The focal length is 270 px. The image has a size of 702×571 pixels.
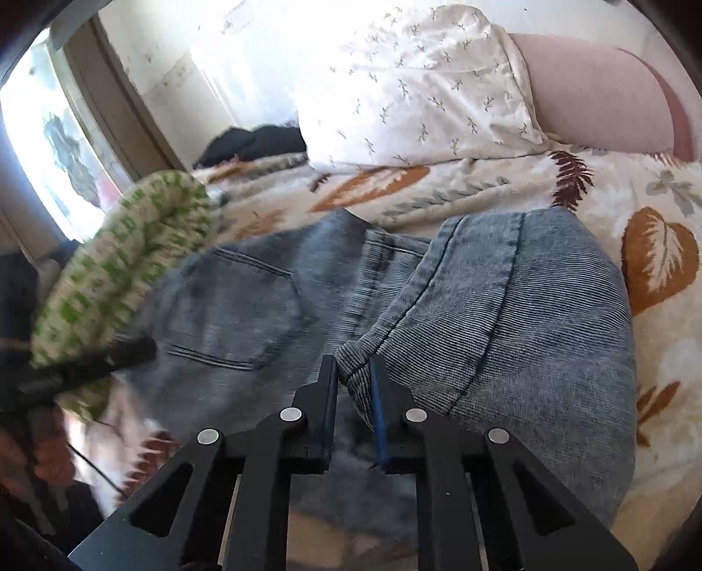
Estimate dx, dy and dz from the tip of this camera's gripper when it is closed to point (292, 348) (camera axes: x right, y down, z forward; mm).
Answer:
(-40, 2, 54)

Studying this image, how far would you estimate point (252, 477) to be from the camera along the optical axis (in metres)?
0.049

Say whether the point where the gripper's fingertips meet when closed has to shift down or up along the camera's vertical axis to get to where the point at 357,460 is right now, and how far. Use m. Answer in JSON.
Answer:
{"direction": "down", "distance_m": 0.040}

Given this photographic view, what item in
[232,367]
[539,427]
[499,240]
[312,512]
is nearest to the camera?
[539,427]

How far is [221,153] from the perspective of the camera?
564 mm

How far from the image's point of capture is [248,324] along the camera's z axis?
0.650ft

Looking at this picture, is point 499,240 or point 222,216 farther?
point 222,216

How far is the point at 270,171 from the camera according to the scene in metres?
0.478

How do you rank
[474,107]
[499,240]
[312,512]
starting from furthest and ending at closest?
[474,107] → [499,240] → [312,512]

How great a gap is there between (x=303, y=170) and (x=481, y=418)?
0.465m

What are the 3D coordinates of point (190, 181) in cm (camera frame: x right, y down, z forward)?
(-28.3, -20.0, 39.4)

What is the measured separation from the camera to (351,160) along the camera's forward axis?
1.193 feet

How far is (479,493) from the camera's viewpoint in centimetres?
5.0

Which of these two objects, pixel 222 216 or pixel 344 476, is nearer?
pixel 344 476

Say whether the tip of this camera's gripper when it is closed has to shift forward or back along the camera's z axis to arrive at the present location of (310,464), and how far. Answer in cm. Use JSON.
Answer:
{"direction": "back", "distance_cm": 6.8}

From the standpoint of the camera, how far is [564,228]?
0.114 metres

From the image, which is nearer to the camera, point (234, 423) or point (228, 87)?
point (234, 423)

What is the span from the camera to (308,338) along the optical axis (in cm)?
18.6

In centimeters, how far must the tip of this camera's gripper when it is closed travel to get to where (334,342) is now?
4.7

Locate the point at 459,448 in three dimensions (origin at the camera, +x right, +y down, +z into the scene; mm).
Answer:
(29, 41, 58)

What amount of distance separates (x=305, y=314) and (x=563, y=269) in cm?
17.2

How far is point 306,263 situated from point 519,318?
17.8 centimetres

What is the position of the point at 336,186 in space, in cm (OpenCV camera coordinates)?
(-1.8, -15.8, 38.0)

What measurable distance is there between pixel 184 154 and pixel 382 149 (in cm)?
103.0

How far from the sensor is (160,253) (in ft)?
1.175

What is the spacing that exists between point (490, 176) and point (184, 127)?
1178 mm

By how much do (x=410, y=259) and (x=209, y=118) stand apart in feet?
3.597
